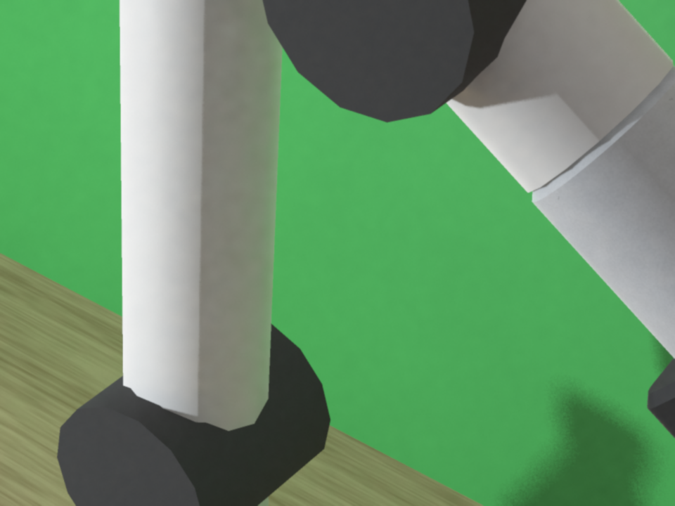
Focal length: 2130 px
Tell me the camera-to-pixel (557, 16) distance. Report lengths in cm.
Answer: approx. 60.1 cm
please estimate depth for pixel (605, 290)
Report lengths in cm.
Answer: approx. 100.0 cm
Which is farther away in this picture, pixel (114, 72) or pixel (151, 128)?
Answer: pixel (114, 72)
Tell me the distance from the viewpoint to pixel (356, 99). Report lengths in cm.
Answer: approx. 61.6 cm
